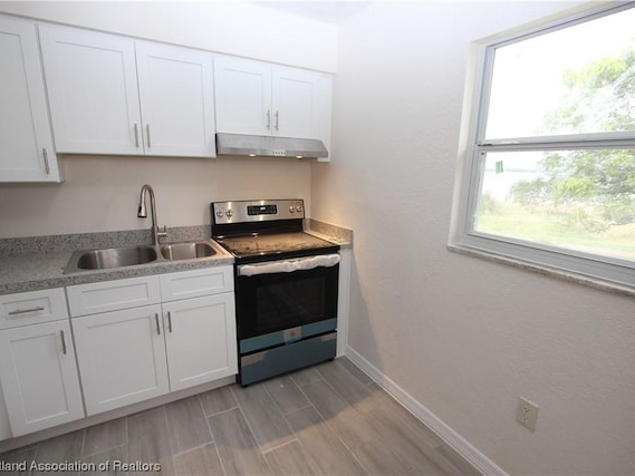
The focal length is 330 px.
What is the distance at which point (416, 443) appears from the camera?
1748 millimetres

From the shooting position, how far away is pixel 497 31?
1380 millimetres

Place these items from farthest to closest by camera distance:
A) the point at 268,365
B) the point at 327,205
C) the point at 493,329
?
the point at 327,205 → the point at 268,365 → the point at 493,329

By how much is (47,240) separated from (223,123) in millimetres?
1272

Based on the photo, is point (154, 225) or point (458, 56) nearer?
point (458, 56)

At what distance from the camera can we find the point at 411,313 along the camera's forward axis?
6.34ft

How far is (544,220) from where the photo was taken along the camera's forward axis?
1.34 metres

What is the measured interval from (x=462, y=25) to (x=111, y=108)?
1.83 m

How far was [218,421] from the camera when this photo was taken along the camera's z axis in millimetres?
1891

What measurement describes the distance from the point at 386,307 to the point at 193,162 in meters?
1.64

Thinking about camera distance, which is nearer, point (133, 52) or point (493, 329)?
point (493, 329)

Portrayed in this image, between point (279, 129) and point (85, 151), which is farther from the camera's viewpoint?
point (279, 129)

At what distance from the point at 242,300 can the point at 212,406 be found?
66 centimetres

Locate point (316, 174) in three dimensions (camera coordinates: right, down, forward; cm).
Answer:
(-1, -52, 274)

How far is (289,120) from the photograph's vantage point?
7.57 feet

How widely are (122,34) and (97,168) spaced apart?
801mm

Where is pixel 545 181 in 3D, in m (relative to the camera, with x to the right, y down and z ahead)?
(0.93, -0.23, 1.33)

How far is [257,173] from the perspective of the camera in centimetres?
258

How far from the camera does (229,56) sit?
204cm

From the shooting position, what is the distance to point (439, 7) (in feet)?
5.27

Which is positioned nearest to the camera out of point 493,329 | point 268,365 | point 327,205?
point 493,329

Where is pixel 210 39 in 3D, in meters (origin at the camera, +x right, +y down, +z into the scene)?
(-0.63, -1.16, 1.97)

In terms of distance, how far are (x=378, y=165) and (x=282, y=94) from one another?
83 centimetres
